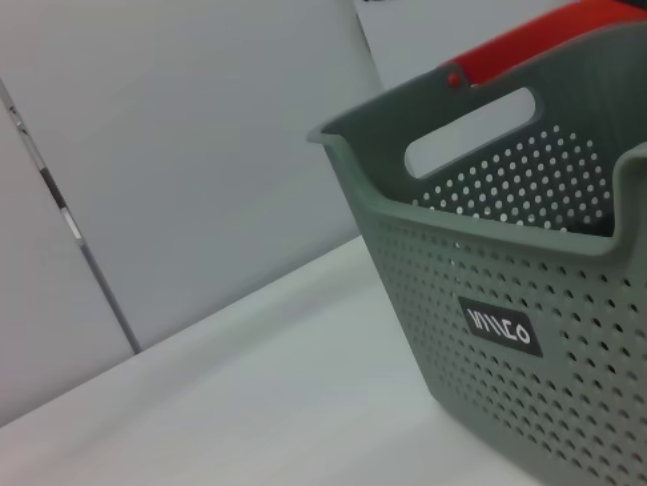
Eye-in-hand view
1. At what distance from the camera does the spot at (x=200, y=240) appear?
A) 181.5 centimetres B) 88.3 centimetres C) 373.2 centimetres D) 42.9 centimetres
B)
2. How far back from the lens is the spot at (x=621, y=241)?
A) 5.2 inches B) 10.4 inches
B)
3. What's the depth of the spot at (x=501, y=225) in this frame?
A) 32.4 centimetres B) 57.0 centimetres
A)
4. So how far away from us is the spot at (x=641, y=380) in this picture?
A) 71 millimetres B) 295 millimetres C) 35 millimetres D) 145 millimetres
B)
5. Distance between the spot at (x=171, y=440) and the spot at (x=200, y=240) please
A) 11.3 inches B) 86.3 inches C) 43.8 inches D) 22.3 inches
A)
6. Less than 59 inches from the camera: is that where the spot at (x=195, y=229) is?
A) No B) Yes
B)
